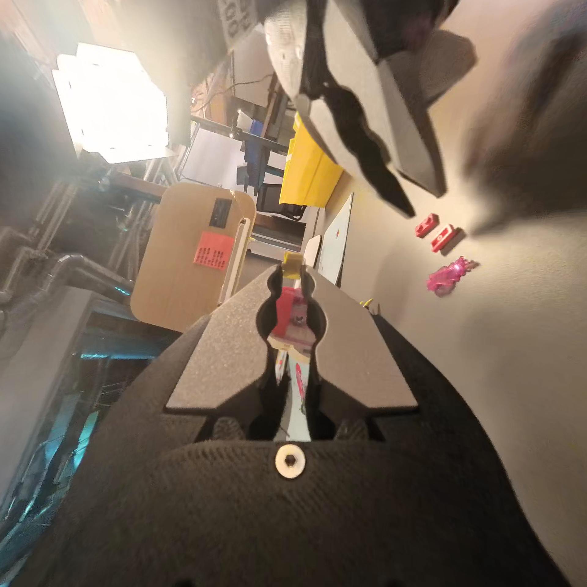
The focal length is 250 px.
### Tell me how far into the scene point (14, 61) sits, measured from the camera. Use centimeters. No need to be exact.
195 centimeters

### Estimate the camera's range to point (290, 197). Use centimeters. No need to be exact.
52 centimeters

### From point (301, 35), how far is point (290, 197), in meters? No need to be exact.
0.39 meters

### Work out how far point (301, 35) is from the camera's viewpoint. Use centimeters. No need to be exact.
13 centimeters

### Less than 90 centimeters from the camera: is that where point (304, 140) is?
yep

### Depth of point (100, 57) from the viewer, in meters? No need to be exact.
0.60 meters

